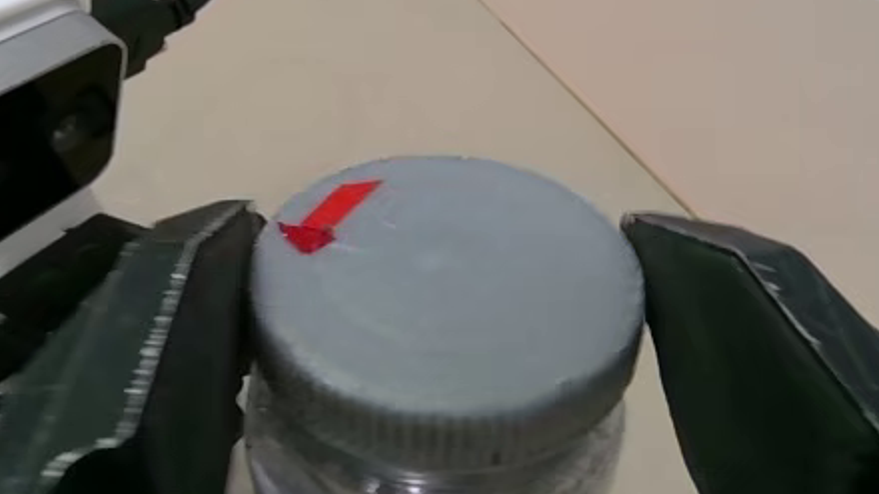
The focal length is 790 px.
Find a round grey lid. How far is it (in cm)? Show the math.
Position in the image: (446, 281)
Edges: (256, 313), (642, 313)
Apparent span = 642 − 256 = 386 px
True span ≈ 4.3 cm
Distance = focal length × true span ÷ apparent span = 790 × 4.3 ÷ 386 = 8.8 cm
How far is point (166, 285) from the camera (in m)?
0.073
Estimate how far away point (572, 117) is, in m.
0.475
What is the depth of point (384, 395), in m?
0.078
